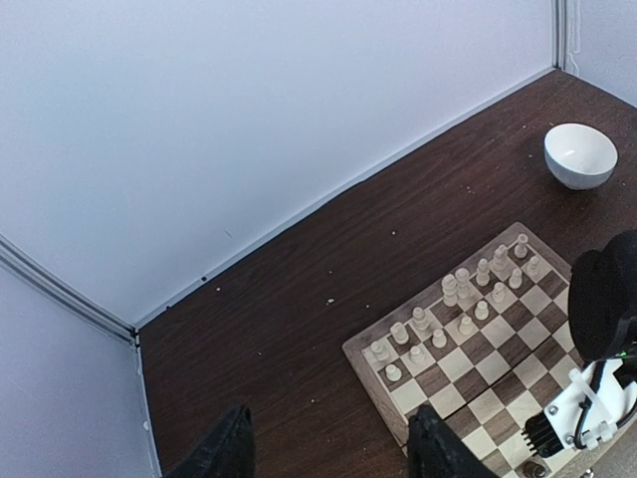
**Question:** Measure how far the board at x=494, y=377 is from the gripper's fingertips. Report lengths in metres. Digits only.
**Answer:** 0.290

